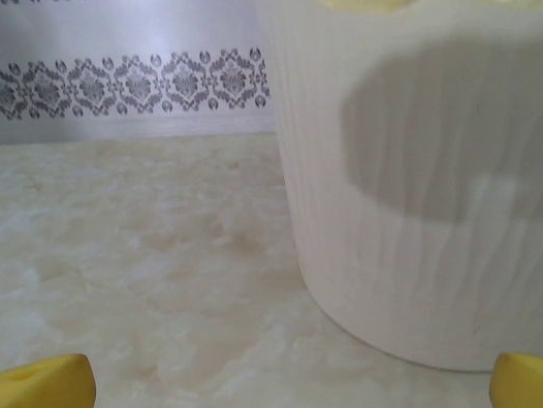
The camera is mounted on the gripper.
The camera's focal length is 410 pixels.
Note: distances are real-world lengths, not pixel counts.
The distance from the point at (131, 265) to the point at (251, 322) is 4.9 inches.
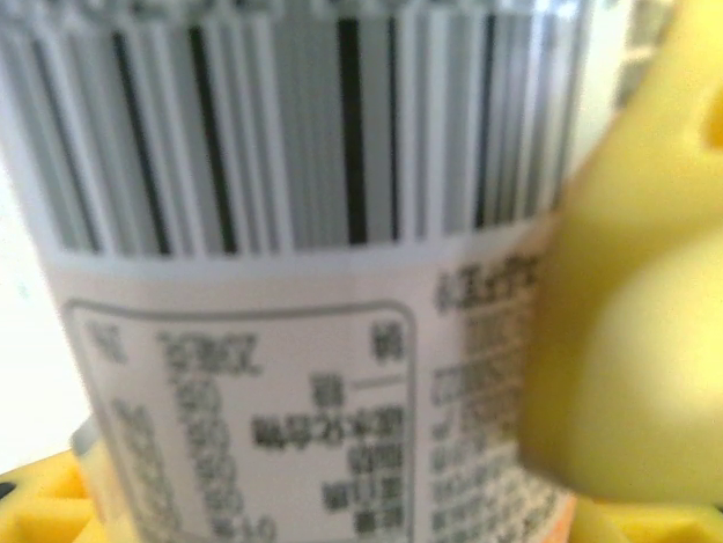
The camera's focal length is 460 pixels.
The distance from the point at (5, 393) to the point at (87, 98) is 17.8 inches.
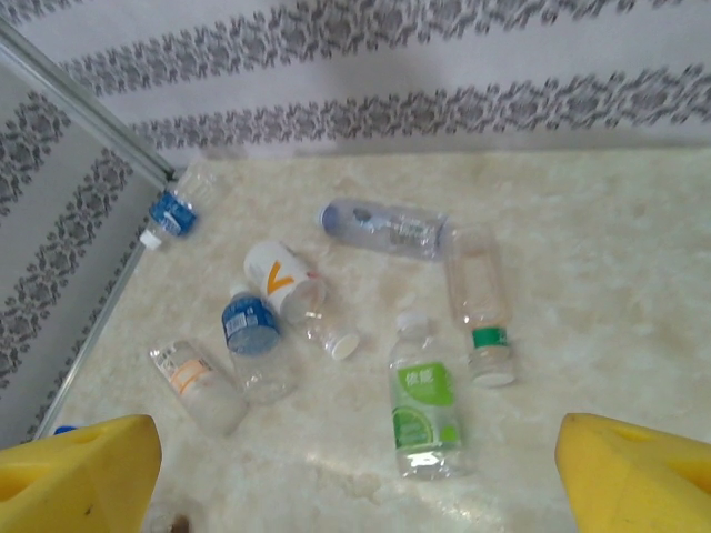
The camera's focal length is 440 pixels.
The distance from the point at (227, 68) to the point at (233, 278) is 11.4 inches.
